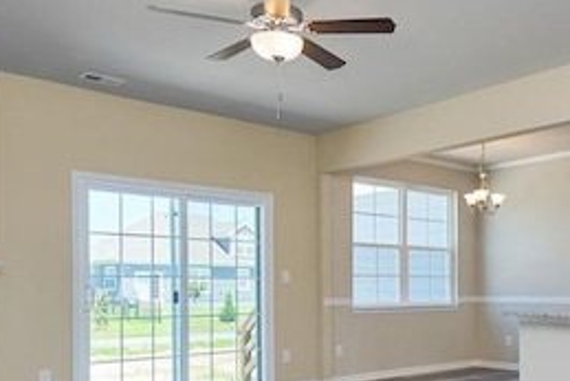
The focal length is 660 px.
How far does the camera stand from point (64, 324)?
19.0 feet

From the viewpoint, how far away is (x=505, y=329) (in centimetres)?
814

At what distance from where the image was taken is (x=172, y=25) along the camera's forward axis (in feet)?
14.8

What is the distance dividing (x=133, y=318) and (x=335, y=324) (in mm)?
2161

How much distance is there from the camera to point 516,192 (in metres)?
8.24

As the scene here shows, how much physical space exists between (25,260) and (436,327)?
4732 mm

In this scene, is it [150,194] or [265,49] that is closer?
[265,49]

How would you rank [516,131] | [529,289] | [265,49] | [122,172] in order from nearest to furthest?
[265,49]
[516,131]
[122,172]
[529,289]

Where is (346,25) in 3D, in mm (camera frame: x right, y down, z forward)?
(334, -811, 3461)

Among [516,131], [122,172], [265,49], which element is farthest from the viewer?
[122,172]

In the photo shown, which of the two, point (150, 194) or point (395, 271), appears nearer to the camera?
point (150, 194)

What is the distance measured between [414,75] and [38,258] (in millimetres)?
3324

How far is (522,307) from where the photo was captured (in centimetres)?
795

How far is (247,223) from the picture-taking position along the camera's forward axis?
22.5ft

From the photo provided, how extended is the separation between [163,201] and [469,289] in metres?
4.29

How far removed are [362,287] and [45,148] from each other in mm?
3546

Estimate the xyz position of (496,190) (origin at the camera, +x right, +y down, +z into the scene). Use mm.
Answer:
(2825, -16, 8531)

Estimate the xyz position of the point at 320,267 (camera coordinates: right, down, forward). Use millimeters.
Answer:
(403, 849, 7212)

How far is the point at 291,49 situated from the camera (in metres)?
3.58

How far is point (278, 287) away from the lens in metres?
6.89

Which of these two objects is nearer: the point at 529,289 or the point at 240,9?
the point at 240,9

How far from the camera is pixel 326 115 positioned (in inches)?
256

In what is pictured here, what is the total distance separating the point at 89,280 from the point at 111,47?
2.02 m
